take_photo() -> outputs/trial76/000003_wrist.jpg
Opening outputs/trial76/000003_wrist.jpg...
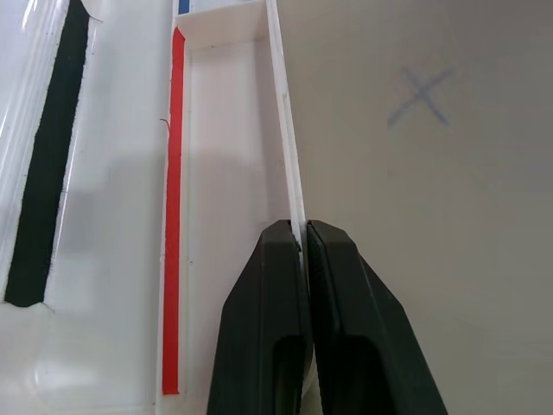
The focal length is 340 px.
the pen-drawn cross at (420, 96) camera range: 12.6 cm.
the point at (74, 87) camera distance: 13.0 cm.
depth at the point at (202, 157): 12.5 cm.
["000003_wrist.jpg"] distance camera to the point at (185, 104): 13.2 cm.
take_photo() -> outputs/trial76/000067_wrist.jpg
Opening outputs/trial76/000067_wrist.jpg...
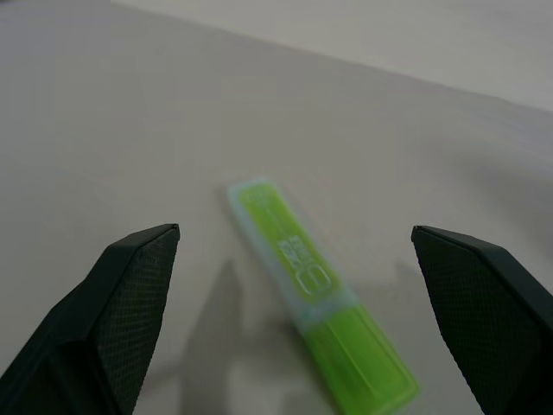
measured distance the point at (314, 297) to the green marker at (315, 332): 1.5 cm.
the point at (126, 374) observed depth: 6.7 cm.
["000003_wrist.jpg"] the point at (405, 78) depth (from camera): 12.9 cm.
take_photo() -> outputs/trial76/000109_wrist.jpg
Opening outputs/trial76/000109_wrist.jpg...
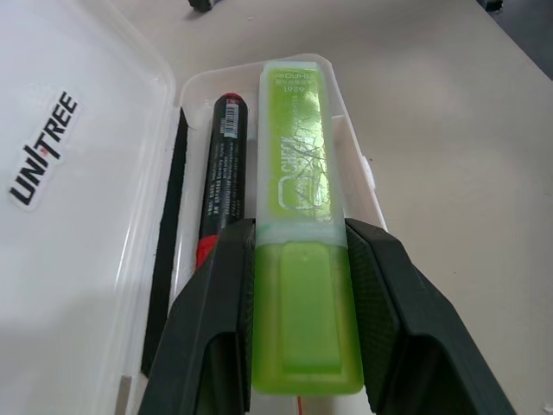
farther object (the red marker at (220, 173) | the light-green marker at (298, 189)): The red marker.
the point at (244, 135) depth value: 16.4 cm.
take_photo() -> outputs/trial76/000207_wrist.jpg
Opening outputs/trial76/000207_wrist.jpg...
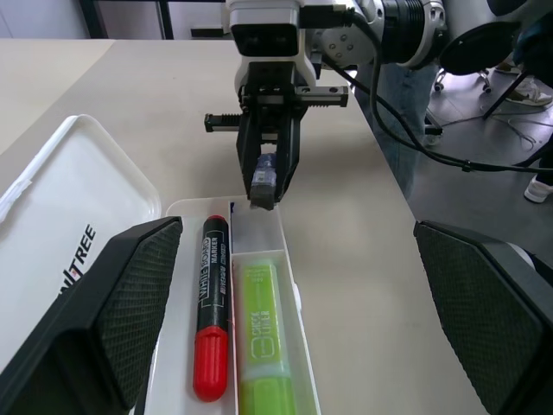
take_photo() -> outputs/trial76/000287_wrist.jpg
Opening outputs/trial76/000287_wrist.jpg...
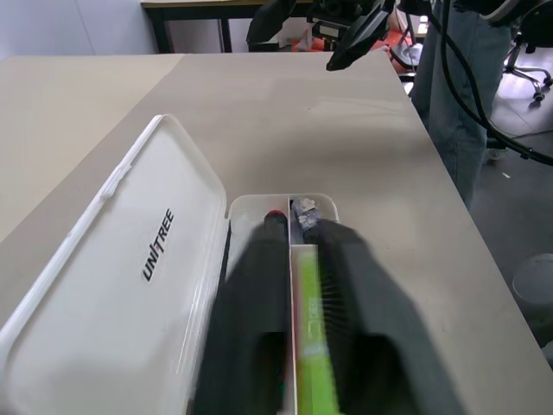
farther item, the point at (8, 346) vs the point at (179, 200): The point at (179, 200).
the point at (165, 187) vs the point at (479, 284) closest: The point at (165, 187).
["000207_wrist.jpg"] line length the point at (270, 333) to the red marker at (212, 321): 3.3 cm.
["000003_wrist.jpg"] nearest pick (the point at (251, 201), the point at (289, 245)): The point at (289, 245).
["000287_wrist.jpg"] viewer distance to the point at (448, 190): 31.9 cm.
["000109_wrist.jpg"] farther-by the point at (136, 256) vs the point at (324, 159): 2.2 cm.
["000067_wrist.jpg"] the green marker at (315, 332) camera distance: 13.2 cm.
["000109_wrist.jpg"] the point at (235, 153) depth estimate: 15.2 cm.
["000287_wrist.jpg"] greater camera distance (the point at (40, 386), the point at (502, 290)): The point at (502, 290).
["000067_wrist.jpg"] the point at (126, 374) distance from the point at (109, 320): 1.4 cm.
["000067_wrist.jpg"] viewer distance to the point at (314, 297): 14.2 cm.
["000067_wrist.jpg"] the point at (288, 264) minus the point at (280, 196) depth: -2.7 cm.
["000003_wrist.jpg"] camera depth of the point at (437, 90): 12.6 cm.
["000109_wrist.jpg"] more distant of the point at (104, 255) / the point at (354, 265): The point at (104, 255).
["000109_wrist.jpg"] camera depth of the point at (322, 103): 12.1 cm.
